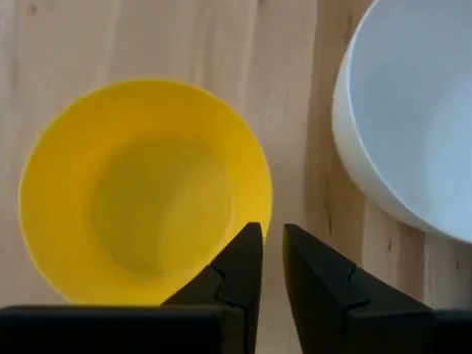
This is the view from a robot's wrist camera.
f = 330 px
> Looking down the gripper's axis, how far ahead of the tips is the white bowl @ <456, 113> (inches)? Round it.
The white bowl @ <456, 113>: 6 in.
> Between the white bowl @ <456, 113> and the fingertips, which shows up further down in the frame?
In the frame, the fingertips appear further down.
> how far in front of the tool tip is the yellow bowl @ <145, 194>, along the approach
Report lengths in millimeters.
102 mm ahead.
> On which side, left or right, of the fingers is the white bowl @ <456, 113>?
Should be right.
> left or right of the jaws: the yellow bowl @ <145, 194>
Left, judging by the image.
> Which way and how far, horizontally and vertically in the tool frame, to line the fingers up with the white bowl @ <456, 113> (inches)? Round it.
It's 6 in right and 1 in up in the gripper's frame.
